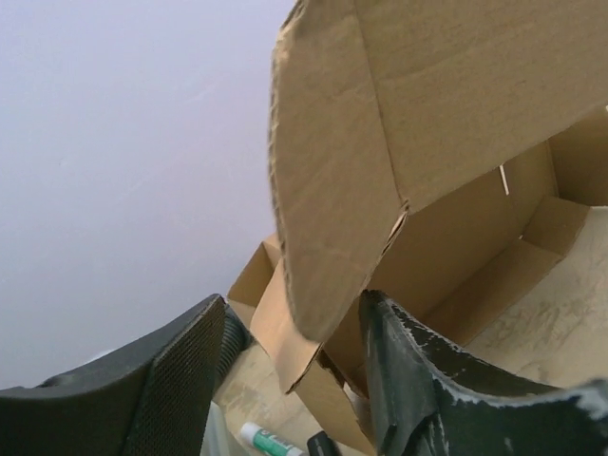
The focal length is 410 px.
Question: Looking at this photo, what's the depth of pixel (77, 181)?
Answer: Approx. 48.7 centimetres.

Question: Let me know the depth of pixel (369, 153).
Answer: Approx. 8.5 centimetres.

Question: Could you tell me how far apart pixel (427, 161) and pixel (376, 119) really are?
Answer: Approx. 2.1 centimetres.

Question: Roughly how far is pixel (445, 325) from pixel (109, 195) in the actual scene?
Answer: Approx. 42.0 centimetres.

